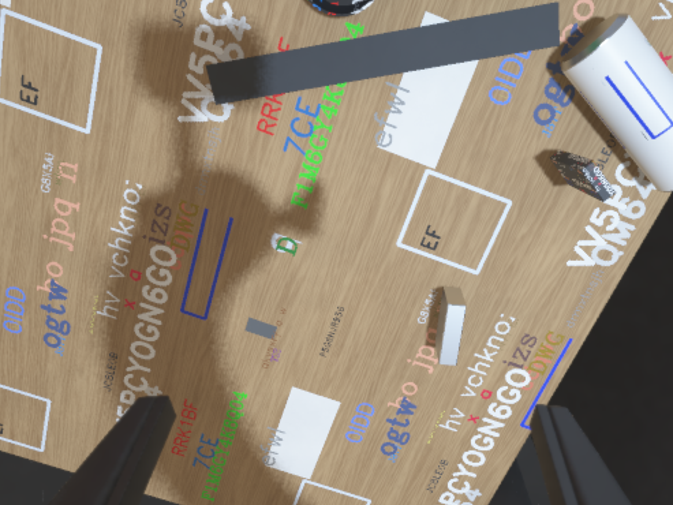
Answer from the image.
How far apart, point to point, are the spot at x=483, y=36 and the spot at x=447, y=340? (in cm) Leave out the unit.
24.8

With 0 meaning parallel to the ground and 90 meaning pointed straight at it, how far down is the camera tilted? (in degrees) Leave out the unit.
71

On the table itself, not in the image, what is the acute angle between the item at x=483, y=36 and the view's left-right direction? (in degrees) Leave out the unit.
10

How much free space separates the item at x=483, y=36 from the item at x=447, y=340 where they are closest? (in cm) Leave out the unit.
18.8

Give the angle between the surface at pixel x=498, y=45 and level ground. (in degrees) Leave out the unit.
0

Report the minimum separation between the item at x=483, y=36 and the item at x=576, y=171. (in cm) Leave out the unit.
7.9

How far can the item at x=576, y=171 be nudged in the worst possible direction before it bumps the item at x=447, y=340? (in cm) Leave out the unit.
12.9

